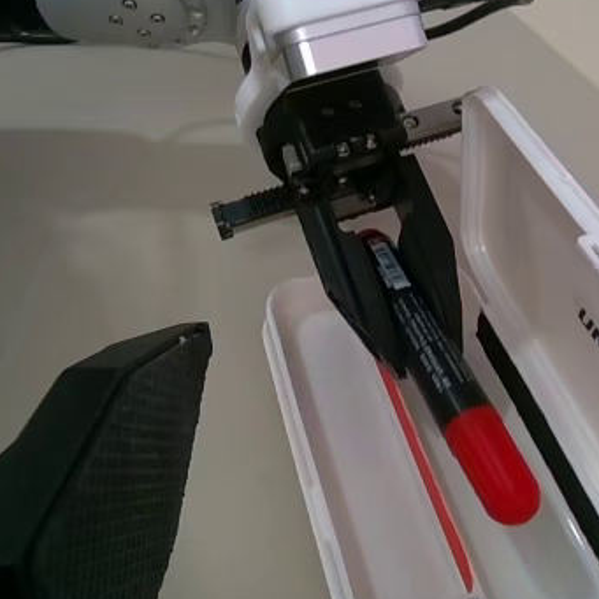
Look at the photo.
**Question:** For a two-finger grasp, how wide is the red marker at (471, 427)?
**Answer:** 1.6 centimeters.

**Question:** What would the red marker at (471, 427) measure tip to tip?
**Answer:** 10.8 centimeters.

